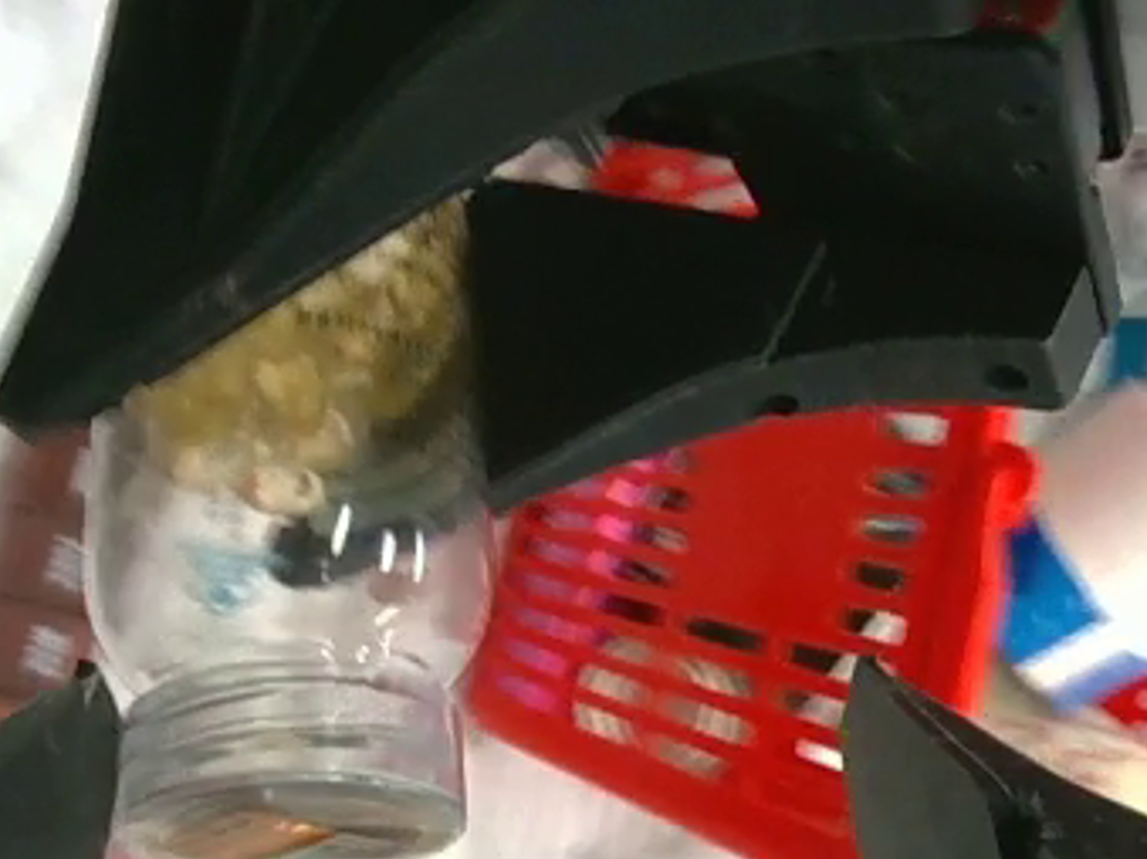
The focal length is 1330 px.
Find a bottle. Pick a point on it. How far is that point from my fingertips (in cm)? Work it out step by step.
Where the fingertips would meet: at (479, 710), depth ≈ 14.9 cm
Bottle: at (289, 542), depth ≈ 14.9 cm
Ahead = object depth - fingertip depth = 14.9 - 14.9 = 0.0 cm
Right of the fingertips ≈ -2.1 cm
Down from the fingertips ≈ -1.9 cm
Distance = √(ahead² + right² + down²) = √(0.0² + (-2.1)² + (-1.9)²) = 2.8 cm
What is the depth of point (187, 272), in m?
0.151
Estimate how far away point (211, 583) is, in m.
0.148
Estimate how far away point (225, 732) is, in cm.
14.0
